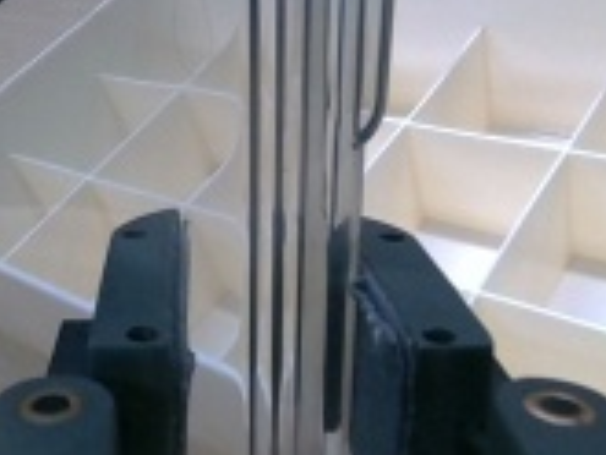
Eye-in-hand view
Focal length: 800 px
(1) Does the camera see pixel (527, 372) from a shorter distance than pixel (126, 409)?
A: Yes B: No
Solution: B
(2) What's the depth of pixel (405, 130) in this frame?
A: 29cm B: 63cm
Solution: A
(3) Estimate the camera's range to pixel (604, 291).
A: 16cm B: 28cm
Solution: B
(4) How far apart are pixel (273, 390) and pixel (527, 372) in real space, point to point?
A: 10cm B: 17cm C: 30cm D: 53cm
Solution: B
(5) Please verify whether the lens is less than 3.3cm from pixel (273, 390).
A: Yes B: No
Solution: B
(6) Out of pixel (23, 449) and pixel (538, 12), which is closer in?
A: pixel (538, 12) B: pixel (23, 449)
Solution: B
